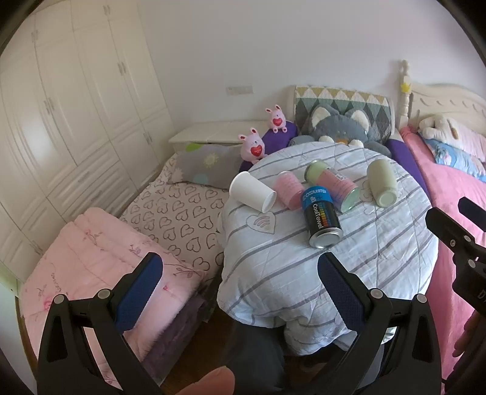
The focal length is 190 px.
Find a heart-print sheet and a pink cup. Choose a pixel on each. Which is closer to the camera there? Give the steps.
Heart-print sheet: at (179, 219), depth ≈ 108.3 cm
Pink cup: at (289, 189), depth ≈ 38.4 cm
Compare the depths: 38.4 < 108.3
Closer to the camera: pink cup
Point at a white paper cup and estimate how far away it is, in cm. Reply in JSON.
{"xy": [251, 192], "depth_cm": 39.5}
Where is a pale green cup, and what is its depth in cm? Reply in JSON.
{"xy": [381, 182], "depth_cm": 33.0}
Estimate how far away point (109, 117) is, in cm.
129.0
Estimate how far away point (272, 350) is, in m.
0.351
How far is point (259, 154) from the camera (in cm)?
81.3
